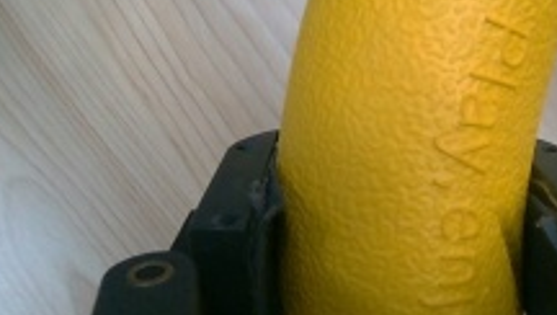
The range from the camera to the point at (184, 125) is 214mm.
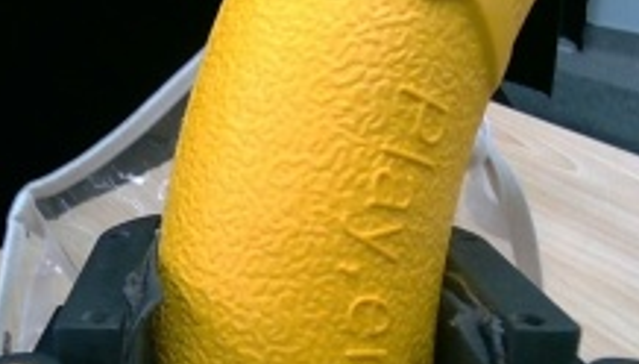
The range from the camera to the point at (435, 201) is 80mm.
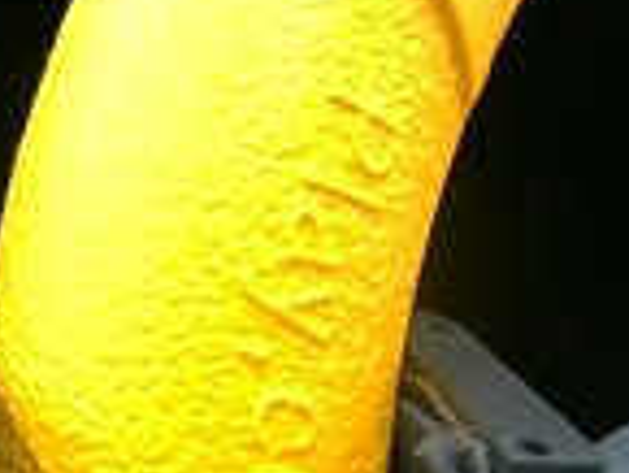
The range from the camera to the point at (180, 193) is 77mm.
